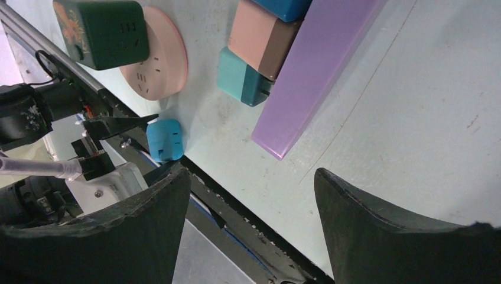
The gap between the jaw tips and the socket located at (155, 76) is about 19.3 centimeters.
The distance separating the dark green adapter from the fingertips is 19.0 centimeters.
